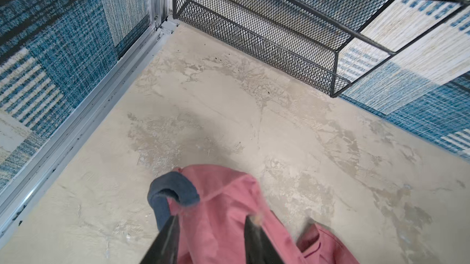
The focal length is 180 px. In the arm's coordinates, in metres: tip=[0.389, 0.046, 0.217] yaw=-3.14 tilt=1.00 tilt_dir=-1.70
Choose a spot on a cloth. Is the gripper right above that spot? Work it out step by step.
Cloth: pixel (320, 263)
Going straight down, the gripper lands at: (180, 230)
Offset right in the picture ≈ 0.213 m
Offset up in the picture ≈ -0.041 m
Picture right, in the arm's axes = (cos(yaw), sin(yaw)) = (cos(-3.14), sin(-3.14)) = (-1.000, -0.002)
Picture up, in the arm's axes = (-sin(yaw), cos(yaw)) = (0.002, -1.000)
Move = offset right × picture right + offset up × picture up = 0.213 × (-1.000, -0.002) + (-0.041) × (0.002, -1.000) = (-0.213, 0.041) m
Goal = tip + move = (0.389, 0.046) + (-0.213, 0.041) = (0.176, 0.087) m
Length of the move = √((-0.213)² + 0.041²) = 0.217 m
Lined up (within 0.02 m)? 0.217 ≥ 0.02, so no
